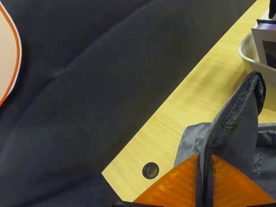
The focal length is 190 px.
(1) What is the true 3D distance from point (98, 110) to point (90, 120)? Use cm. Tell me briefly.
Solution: Straight line: 3.6 cm.
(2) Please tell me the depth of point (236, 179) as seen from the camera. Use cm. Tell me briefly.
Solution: It's 9.1 cm away.
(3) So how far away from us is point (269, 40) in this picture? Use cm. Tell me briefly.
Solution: It's about 22.6 cm away.
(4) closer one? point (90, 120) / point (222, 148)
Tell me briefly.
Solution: Should be point (222, 148).
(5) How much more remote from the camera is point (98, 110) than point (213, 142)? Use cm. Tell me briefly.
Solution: It's 34.8 cm deeper.
